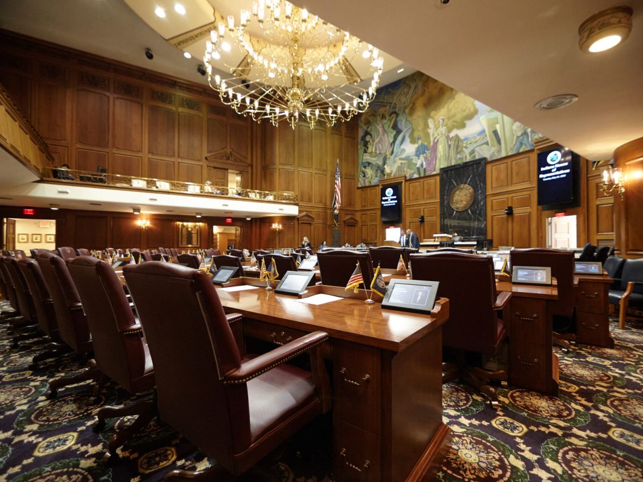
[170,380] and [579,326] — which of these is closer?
[170,380]

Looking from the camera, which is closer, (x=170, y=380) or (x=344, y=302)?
(x=170, y=380)

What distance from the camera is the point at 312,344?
1.25 meters

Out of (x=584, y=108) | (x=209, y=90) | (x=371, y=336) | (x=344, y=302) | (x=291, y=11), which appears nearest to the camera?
(x=371, y=336)

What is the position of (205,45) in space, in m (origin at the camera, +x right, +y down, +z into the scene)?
(-4.32, -7.34, 11.17)

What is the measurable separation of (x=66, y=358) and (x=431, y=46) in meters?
4.69

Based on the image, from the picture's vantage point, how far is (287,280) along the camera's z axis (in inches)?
91.4

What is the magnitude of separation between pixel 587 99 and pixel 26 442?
18.7 ft

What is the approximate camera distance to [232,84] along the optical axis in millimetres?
14632

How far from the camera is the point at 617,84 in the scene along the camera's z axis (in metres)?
2.85

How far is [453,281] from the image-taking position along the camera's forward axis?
6.96 ft

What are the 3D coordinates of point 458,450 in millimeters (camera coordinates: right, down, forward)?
(811, 1239, 1706)

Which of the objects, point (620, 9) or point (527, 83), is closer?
point (620, 9)

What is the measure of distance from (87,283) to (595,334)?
4.85 m

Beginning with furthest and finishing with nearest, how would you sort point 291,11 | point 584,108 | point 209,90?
point 209,90 → point 291,11 → point 584,108

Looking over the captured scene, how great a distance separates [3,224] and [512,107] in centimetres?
1523

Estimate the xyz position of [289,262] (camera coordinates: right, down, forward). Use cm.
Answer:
(-36, 25, 340)

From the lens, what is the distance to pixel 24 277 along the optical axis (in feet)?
10.5

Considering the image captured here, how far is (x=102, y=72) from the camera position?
12499 mm

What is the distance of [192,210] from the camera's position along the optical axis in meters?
12.3

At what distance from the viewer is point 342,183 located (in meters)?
16.5

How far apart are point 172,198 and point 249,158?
18.9 ft

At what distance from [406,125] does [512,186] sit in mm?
6159
